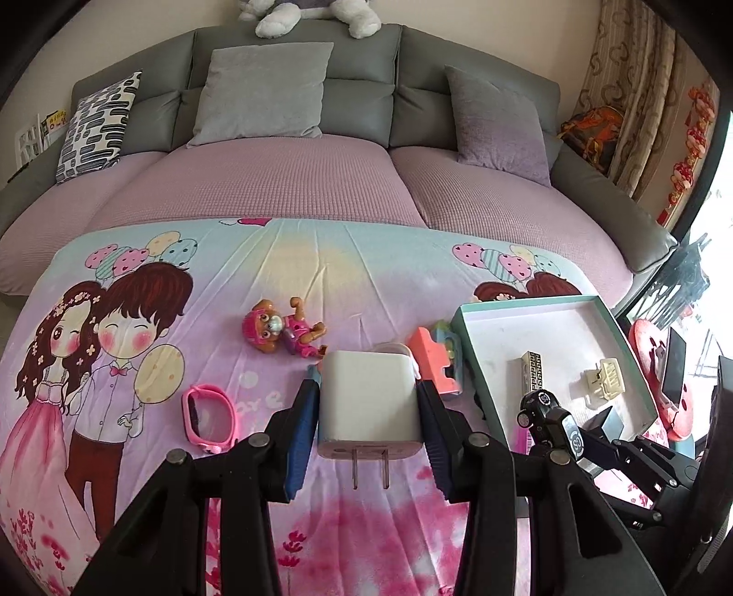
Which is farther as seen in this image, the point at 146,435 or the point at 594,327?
the point at 594,327

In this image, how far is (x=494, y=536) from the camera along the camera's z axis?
41mm

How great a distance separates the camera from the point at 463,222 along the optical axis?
0.513 meters

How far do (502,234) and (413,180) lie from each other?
273 millimetres

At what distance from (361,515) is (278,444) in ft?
0.508

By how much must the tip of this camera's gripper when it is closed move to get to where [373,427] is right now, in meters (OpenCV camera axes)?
(0.003, 0.007, -0.030)

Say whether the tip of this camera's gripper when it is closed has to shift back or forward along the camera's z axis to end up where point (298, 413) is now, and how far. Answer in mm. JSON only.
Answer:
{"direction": "back", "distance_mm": 41}

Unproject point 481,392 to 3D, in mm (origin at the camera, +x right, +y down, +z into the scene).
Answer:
(112, 74, 248)

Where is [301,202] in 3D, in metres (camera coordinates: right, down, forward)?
(-0.111, -0.195, 0.451)

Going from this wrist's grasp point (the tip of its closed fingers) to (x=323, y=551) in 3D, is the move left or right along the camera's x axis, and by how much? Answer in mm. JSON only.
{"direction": "left", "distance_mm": 31}

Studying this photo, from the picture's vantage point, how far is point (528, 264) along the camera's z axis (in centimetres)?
41.4

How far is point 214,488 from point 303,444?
0.033m

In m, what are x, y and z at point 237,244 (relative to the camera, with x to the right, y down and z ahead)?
(-0.171, -0.096, 0.342)

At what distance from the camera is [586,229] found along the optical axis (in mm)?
621

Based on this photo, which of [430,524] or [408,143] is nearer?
[430,524]

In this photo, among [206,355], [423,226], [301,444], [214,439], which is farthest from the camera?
[423,226]

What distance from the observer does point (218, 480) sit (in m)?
0.063

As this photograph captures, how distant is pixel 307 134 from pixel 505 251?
61.4 centimetres

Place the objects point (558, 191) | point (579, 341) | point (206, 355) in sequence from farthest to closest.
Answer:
point (558, 191), point (579, 341), point (206, 355)

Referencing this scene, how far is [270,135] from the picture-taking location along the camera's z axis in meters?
0.634

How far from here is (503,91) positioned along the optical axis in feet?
2.175

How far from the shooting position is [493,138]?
0.688 meters

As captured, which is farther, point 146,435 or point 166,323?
point 166,323

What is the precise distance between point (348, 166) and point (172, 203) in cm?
38.3

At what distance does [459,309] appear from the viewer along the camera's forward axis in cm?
28.6

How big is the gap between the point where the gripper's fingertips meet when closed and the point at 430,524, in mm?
148

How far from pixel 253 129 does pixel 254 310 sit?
661 mm
